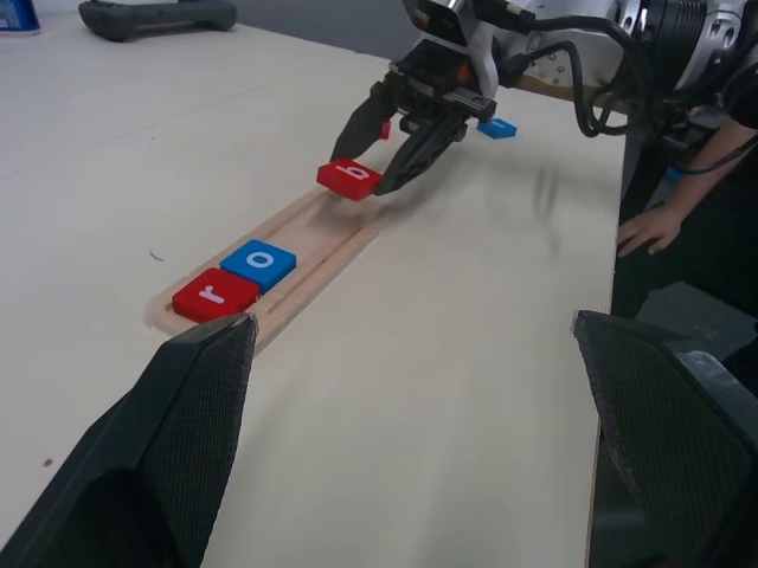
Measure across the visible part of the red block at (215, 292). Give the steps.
Actual span ≈ 3.5 cm
Edge pixels: (173, 303), (255, 283)
Span in the image = sqrt((255 - 173)^2 + (303 - 283)^2) = 84 px
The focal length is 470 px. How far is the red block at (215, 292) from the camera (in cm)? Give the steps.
Depth = focal length * actual span / span in the image = 470 * 3.5 / 84 = 19.6 cm
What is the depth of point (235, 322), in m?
0.09
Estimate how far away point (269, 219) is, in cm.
27.2
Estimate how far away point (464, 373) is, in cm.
19.9
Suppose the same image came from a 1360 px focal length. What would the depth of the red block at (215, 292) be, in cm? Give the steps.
Depth = focal length * actual span / span in the image = 1360 * 3.5 / 84 = 56.7 cm
